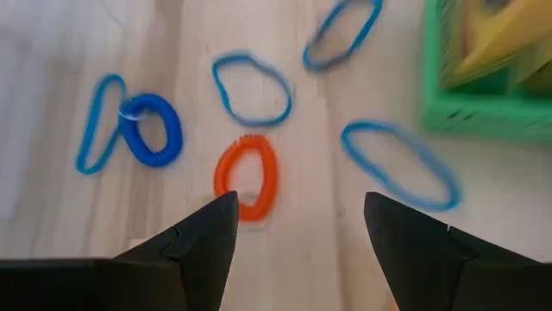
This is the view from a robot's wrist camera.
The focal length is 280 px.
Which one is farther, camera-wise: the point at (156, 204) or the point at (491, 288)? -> the point at (156, 204)
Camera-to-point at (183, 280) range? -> about 6.0 centimeters
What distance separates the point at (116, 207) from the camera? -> about 19.2 centimeters
